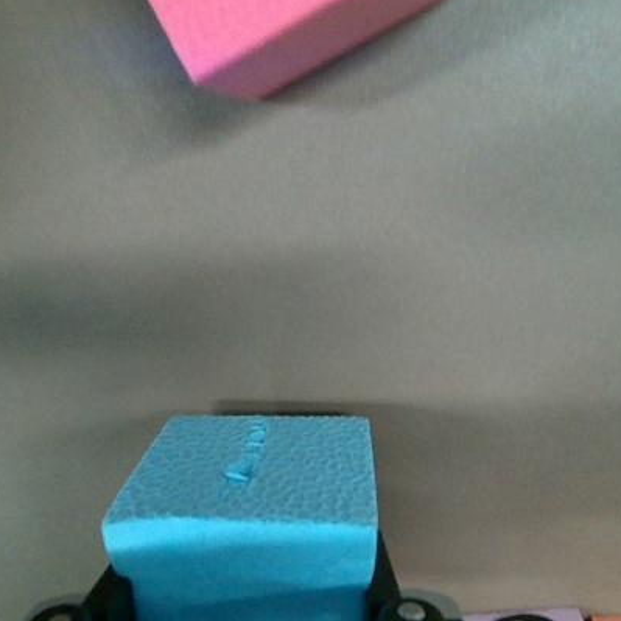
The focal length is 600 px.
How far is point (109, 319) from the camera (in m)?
0.195
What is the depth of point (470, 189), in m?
0.166
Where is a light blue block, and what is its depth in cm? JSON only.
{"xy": [240, 528], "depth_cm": 11.9}
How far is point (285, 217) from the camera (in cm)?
17.6
